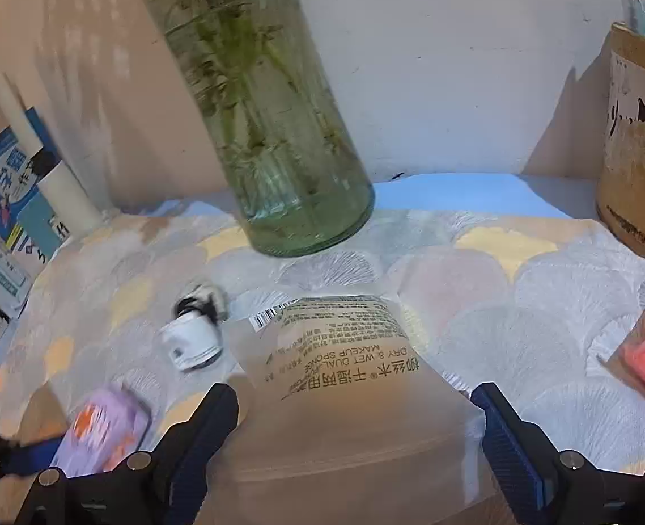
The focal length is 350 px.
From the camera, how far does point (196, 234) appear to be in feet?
0.924

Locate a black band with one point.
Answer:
(199, 306)

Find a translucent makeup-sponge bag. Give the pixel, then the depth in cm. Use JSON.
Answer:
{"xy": [347, 358], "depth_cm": 9.5}

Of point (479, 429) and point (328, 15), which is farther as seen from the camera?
point (328, 15)

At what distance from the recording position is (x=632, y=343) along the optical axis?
0.101 m

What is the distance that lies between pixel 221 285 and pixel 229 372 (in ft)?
0.221

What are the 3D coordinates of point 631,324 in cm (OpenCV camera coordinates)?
(13.6, 2.4, 10.7)

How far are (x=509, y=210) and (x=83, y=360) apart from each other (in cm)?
31.6

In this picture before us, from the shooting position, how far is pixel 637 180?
12.3cm

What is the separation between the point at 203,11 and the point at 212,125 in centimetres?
7.6

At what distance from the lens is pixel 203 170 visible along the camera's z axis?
1.089 ft

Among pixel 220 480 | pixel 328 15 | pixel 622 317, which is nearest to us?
pixel 220 480

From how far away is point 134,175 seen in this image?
370mm

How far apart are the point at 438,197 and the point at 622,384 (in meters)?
0.164

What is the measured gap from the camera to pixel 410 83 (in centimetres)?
20.8

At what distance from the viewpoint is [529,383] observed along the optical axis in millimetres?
113

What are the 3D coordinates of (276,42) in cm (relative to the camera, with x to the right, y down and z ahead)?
(-2.7, -12.1, 16.4)

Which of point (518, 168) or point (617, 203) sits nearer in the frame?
point (617, 203)

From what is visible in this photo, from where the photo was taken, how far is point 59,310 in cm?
27.5
